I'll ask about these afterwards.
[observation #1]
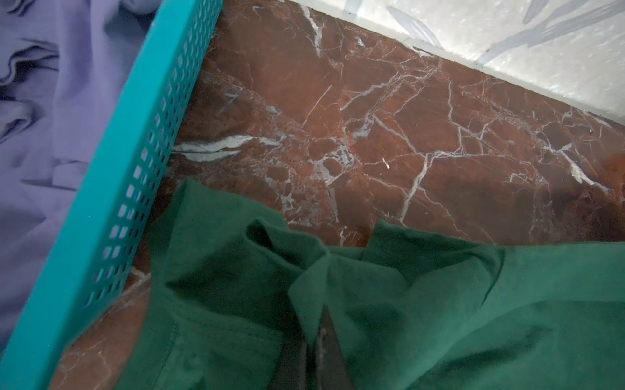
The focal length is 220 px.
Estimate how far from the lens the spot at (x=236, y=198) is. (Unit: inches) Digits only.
7
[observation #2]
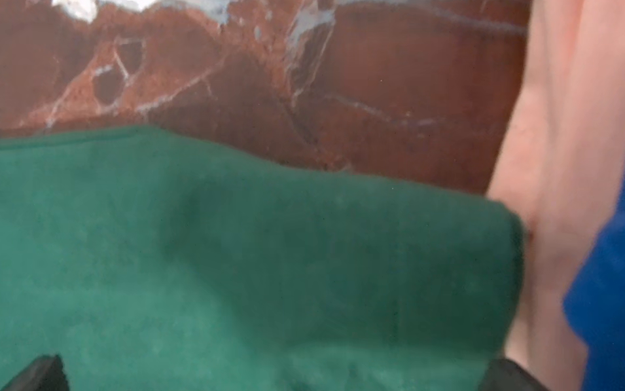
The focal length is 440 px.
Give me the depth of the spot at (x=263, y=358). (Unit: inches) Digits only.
5
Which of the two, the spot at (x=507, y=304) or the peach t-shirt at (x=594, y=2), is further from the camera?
spot at (x=507, y=304)
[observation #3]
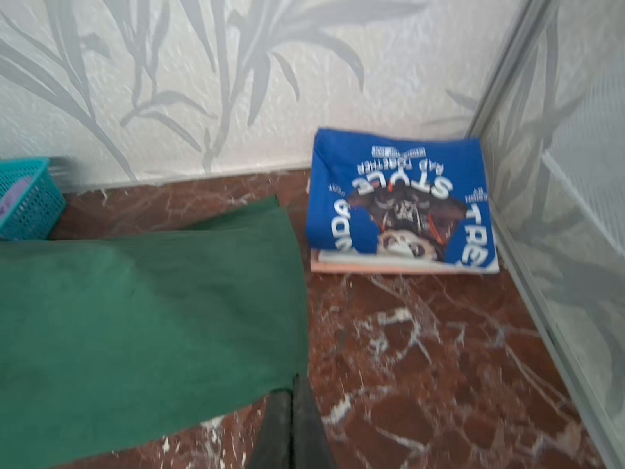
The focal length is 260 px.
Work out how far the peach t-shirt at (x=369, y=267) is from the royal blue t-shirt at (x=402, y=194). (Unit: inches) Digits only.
5
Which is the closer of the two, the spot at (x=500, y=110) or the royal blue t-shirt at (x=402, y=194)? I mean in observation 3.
royal blue t-shirt at (x=402, y=194)
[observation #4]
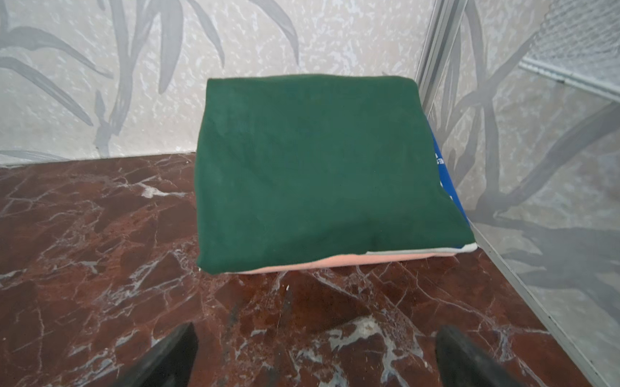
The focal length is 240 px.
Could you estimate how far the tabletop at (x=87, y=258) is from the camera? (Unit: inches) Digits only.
11
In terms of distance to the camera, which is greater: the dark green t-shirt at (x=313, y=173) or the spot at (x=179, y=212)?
spot at (x=179, y=212)
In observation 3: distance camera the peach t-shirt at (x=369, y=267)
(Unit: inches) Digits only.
17
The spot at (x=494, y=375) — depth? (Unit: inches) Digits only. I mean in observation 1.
8
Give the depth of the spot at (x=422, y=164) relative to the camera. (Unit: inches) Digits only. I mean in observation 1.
9
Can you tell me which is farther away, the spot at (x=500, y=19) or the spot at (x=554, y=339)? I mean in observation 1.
spot at (x=500, y=19)
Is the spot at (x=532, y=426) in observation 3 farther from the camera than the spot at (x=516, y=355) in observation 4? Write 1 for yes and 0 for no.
1
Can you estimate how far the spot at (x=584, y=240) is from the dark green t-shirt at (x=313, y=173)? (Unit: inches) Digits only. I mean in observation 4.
12
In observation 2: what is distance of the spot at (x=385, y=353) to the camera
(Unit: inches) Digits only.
5
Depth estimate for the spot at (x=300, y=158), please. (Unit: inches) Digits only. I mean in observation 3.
25
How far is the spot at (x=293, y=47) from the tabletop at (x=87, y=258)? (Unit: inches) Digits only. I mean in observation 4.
16
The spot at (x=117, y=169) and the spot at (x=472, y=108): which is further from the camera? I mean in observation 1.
spot at (x=472, y=108)
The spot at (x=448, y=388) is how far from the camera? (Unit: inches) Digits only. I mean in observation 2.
5
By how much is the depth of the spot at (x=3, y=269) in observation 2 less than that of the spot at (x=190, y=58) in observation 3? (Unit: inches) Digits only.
13
